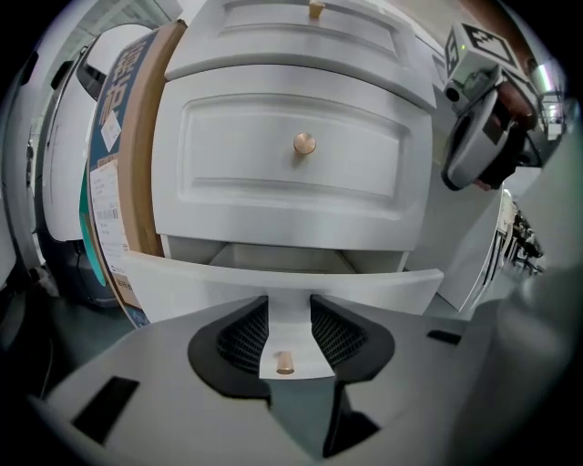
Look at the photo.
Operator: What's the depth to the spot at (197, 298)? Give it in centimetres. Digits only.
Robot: 11.4
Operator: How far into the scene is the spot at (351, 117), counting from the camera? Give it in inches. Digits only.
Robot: 4.7
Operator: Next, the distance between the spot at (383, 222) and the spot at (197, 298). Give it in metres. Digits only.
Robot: 0.229
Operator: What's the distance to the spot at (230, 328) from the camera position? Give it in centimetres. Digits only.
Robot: 6.3
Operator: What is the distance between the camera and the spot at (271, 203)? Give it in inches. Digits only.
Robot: 5.6
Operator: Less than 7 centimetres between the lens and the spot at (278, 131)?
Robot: No.
